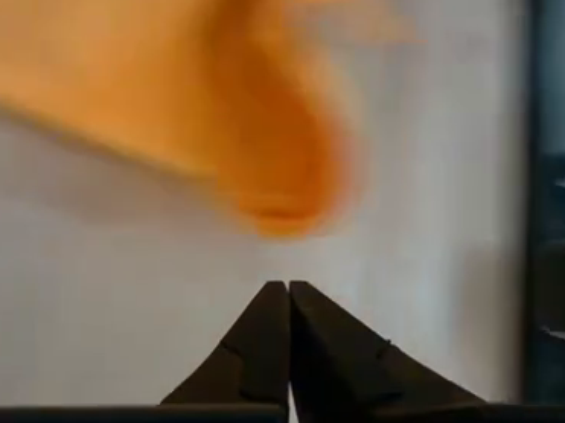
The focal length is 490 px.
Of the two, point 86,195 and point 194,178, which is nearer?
point 86,195

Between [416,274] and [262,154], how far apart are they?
0.282 feet

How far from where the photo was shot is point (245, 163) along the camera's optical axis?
0.175m

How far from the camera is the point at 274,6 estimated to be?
0.195 metres

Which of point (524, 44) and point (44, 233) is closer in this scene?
point (44, 233)

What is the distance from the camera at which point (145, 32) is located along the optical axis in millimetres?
162

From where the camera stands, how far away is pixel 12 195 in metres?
0.134

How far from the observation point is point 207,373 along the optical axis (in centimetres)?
6.4

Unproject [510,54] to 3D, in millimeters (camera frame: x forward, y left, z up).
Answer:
(280, -123, 85)

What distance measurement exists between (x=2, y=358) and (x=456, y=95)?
22.3 centimetres

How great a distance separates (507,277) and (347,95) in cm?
11.9

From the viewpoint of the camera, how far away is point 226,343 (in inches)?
2.87

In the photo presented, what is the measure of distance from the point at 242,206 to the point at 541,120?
19.7 cm

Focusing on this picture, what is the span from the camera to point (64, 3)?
149mm

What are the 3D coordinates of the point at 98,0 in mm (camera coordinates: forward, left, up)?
(155, 60, 68)

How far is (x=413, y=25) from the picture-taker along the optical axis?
9.47 inches

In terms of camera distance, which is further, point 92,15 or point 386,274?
point 386,274
